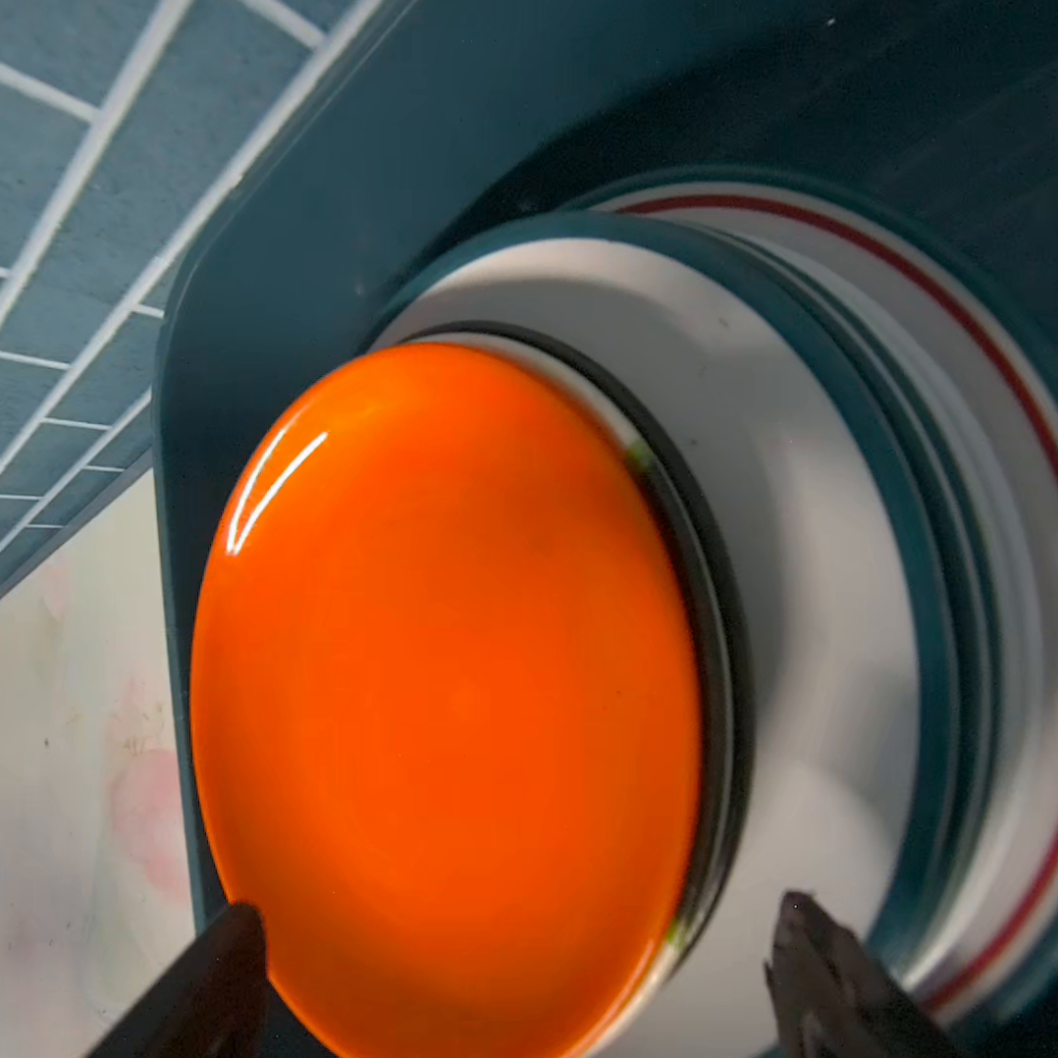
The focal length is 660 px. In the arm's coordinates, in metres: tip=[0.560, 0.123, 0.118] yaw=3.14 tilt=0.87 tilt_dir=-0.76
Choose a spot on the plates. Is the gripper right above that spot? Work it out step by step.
Plates: pixel (822, 549)
Going straight down, the gripper lands at: (611, 867)
Offset right in the image ≈ 0.034 m
Offset up in the image ≈ 0.052 m
Image right, in the arm's axes = (cos(yaw), sin(yaw)) = (cos(3.14), sin(3.14)) = (-1.000, 0.002)
Image up, in the arm's axes = (-sin(yaw), cos(yaw)) = (-0.002, -1.000)
Move = offset right × image right + offset up × image up = 0.034 × (-1.000, 0.002) + 0.052 × (-0.002, -1.000) = (-0.034, -0.052) m
Goal = tip + move = (0.560, 0.123) + (-0.034, -0.052) = (0.526, 0.071) m
Distance to move = √((-0.034)² + (-0.052)²) = 0.062 m
Lined up (within 0.02 m)? 0.062 ≥ 0.02, so no
